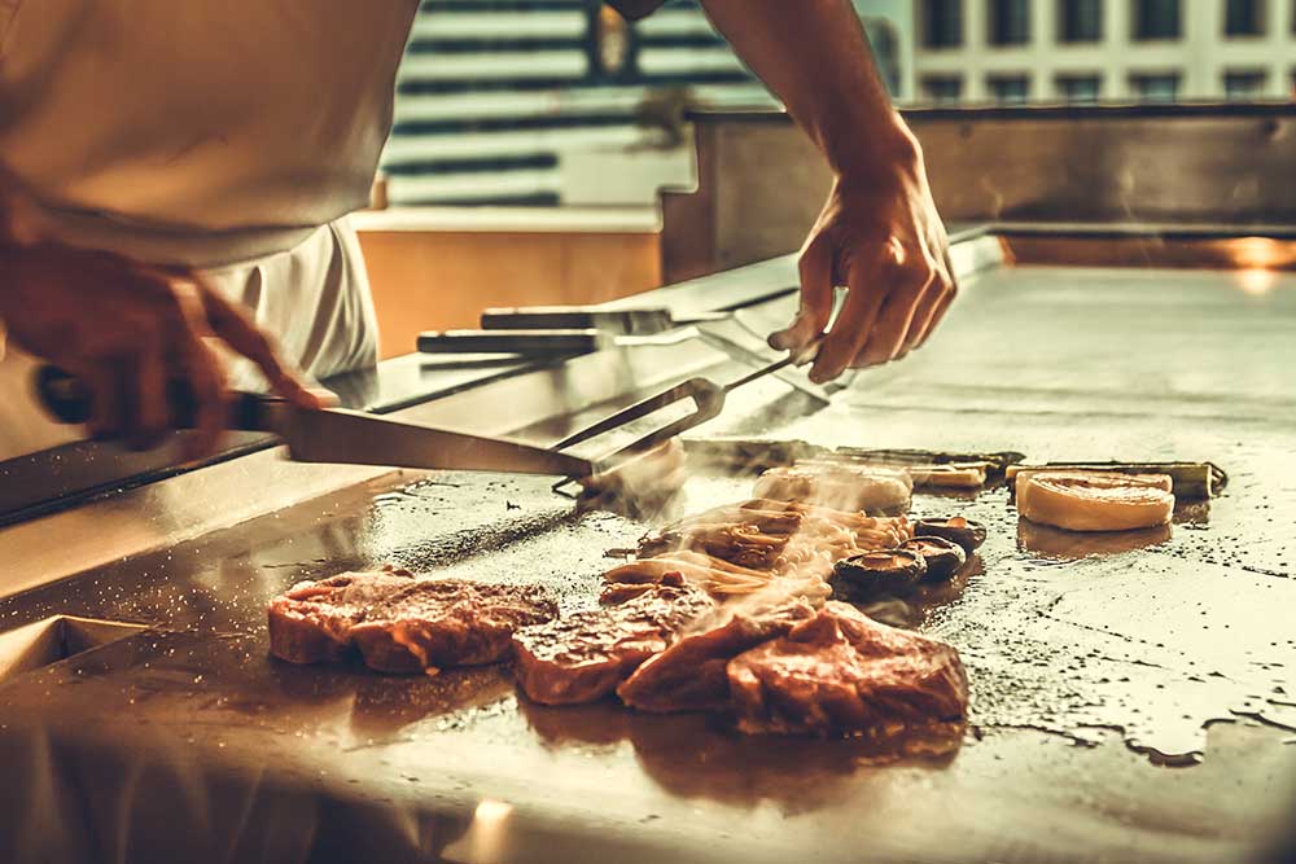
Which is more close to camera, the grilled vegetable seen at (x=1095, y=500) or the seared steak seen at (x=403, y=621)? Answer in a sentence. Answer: Between the grilled vegetable seen at (x=1095, y=500) and the seared steak seen at (x=403, y=621), the lens is nearest to the seared steak.
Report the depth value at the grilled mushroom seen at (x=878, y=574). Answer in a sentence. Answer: The distance between the lens and the grilled mushroom seen at (x=878, y=574) is 122 cm.
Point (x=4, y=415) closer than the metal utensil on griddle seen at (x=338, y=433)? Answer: nope
